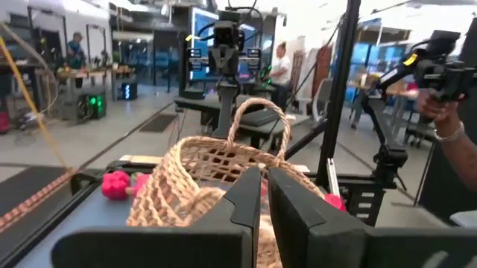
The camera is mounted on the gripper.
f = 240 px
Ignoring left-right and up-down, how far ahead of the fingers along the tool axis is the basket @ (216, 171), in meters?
0.389 m from the fingertips.
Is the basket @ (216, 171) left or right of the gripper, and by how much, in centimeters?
From here, 6.5 cm left.
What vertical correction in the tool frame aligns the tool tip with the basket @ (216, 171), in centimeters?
You'd move 20.5 cm down.
